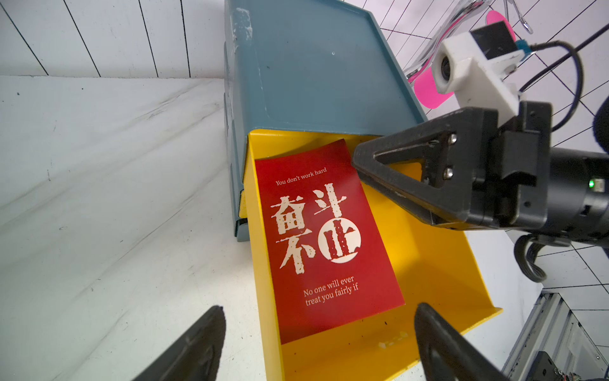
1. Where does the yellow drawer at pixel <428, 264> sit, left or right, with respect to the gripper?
right
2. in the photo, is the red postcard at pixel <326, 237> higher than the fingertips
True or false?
true
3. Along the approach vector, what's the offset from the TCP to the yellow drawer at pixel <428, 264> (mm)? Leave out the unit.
103
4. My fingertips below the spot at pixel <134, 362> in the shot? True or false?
false
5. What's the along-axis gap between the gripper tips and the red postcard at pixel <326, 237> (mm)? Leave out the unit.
54
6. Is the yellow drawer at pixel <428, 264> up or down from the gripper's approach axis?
down
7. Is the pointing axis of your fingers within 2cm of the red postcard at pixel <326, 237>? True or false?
true
